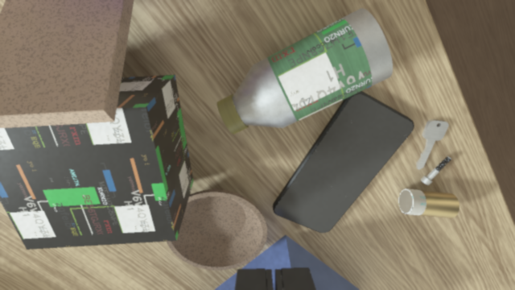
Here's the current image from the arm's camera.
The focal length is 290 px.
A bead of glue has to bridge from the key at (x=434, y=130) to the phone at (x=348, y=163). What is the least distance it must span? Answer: 1.5 cm
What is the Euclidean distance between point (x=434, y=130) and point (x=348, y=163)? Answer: 8.6 cm
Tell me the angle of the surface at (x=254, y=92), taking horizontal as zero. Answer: 45 degrees
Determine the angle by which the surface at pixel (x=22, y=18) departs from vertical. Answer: 39 degrees
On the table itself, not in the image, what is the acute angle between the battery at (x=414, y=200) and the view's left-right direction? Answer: 8 degrees
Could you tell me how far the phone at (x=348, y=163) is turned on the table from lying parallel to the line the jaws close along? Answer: 62 degrees
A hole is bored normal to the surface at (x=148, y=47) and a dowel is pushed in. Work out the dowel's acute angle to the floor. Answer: 90 degrees
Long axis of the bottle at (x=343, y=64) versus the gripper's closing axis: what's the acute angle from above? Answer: 27 degrees
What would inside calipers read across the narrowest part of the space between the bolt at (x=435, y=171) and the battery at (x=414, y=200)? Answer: 0.6 cm
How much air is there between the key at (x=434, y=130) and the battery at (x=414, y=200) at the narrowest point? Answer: 2.2 cm
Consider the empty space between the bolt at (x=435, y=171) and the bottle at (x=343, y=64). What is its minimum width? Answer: 12.6 cm
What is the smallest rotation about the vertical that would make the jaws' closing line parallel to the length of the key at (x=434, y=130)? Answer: 82 degrees
